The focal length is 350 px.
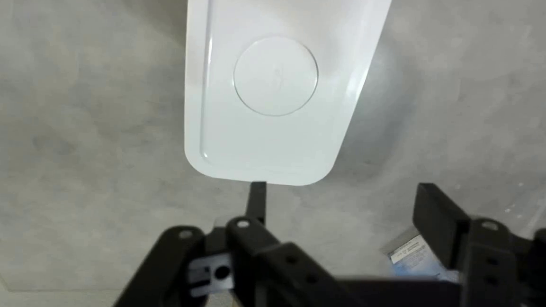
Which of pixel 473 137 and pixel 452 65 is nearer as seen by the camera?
pixel 452 65

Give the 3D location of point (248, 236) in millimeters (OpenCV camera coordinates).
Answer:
(-8, 27, 112)

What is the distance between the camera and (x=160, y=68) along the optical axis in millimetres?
370

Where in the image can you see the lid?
(271, 140)

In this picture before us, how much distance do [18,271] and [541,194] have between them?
80.9 cm

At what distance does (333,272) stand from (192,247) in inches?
21.04

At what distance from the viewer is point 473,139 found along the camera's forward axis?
43.9cm

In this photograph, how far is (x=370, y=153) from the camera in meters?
0.445

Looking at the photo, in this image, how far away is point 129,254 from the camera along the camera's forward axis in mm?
544

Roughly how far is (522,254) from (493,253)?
2.5 cm

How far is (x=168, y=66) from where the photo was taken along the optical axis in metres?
0.369

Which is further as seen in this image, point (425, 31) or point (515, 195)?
point (515, 195)

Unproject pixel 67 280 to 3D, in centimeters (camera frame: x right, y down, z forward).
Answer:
(-33.7, 20.9, 57.6)

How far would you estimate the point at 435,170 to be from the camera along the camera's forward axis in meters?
0.466

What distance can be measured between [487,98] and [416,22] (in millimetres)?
139

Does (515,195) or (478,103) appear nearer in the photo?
(478,103)

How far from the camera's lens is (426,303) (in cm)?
8.5

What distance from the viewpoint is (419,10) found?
0.343 metres
